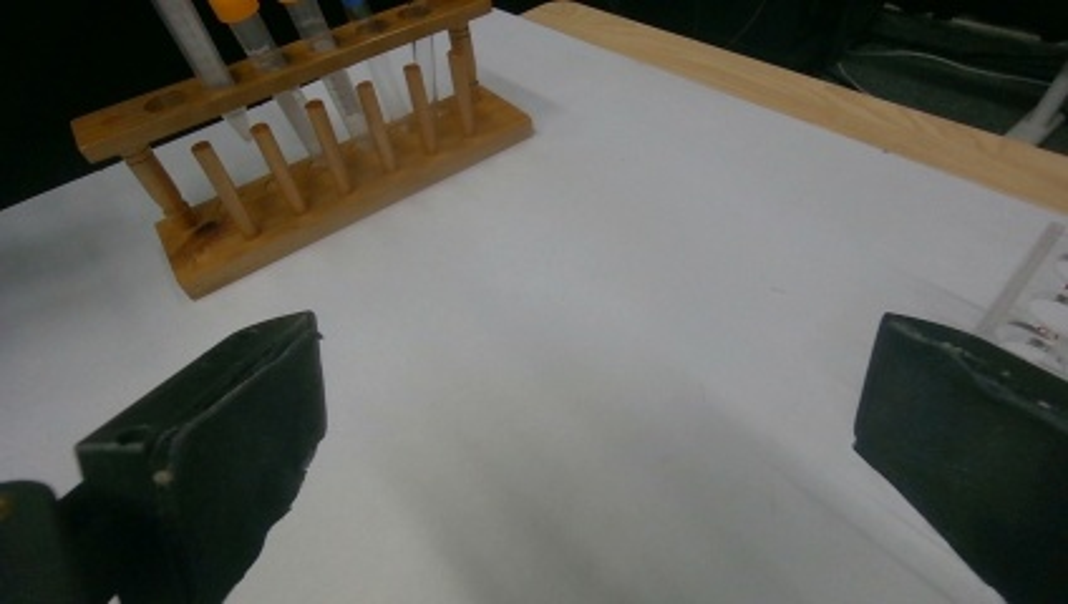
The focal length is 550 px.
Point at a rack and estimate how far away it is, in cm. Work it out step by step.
Location: (268, 215)
Edges: (282, 70), (340, 228)
Size in pixels = sqrt((340 - 282)^2 + (228 - 70)^2) = 168 px
True size ≈ 9.2 cm
Distance from the camera = focal length * true size / size in pixels = 550 * 9.2 / 168 = 30.1 cm
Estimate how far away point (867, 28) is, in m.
1.614
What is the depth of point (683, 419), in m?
0.233
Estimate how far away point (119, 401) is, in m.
0.264
